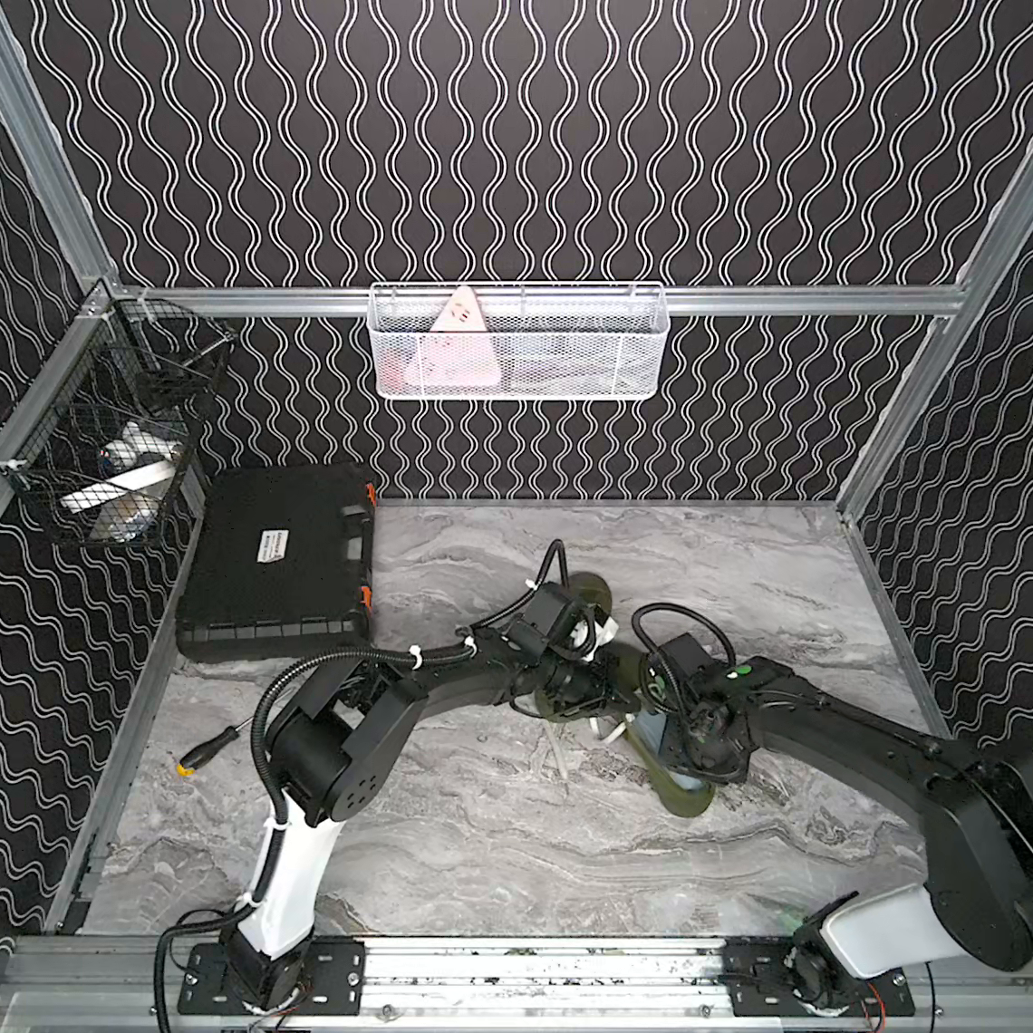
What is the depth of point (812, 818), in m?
0.878
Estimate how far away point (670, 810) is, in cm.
87.7
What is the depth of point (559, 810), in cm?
88.4
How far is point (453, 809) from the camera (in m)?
0.884
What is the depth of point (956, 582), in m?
0.979
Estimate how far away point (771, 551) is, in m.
1.171
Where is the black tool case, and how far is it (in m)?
(284, 561), 1.049 m
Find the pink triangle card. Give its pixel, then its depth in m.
(459, 354), 0.884 m
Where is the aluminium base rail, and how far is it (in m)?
(669, 978), 0.771 m
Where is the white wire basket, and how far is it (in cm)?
(416, 359), 89.5 cm
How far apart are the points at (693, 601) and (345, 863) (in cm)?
65.0
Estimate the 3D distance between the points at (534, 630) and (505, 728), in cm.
23.1
